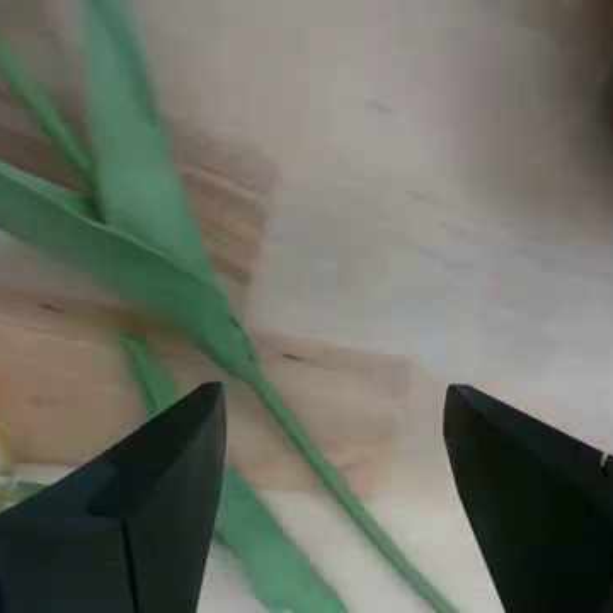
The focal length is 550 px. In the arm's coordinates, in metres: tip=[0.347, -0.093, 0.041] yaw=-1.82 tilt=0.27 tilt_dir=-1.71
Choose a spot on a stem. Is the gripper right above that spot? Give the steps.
Stem: pixel (257, 382)
Where the gripper would land: (276, 325)
Offset right in the picture ≈ -0.006 m
Offset up in the picture ≈ -0.016 m
Picture right, in the arm's axes = (cos(yaw), sin(yaw)) = (cos(-1.82), sin(-1.82)) = (-0.247, -0.969)
Picture up, in the arm's axes = (-sin(yaw), cos(yaw)) = (0.969, -0.247)
Move = offset right · picture right + offset up · picture up = -0.006 · (-0.247, -0.969) + (-0.016) · (0.969, -0.247) = (-0.014, 0.010) m
Target = tip + move = (0.347, -0.093) + (-0.014, 0.010) = (0.333, -0.083) m
Distance to move = √((-0.014)² + 0.010²) = 0.017 m
Lined up (within 0.02 m)? 0.017 < 0.02, so yes
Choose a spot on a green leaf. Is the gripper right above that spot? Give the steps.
Green leaf: pixel (140, 188)
Where the gripper would land: (276, 325)
Offset right in the picture ≈ -0.035 m
Offset up in the picture ≈ 0.040 m
Picture right, in the arm's axes = (cos(yaw), sin(yaw)) = (cos(-1.82), sin(-1.82)) = (-0.247, -0.969)
Picture up, in the arm's axes = (-sin(yaw), cos(yaw)) = (0.969, -0.247)
Move = offset right · picture right + offset up · picture up = -0.035 · (-0.247, -0.969) + 0.040 · (0.969, -0.247) = (0.047, 0.024) m
Target = tip + move = (0.347, -0.093) + (0.047, 0.024) = (0.394, -0.069) m
Distance to move = √(0.047² + 0.024²) = 0.053 m
Lined up (within 0.02 m)? 0.053 ≥ 0.02, so no
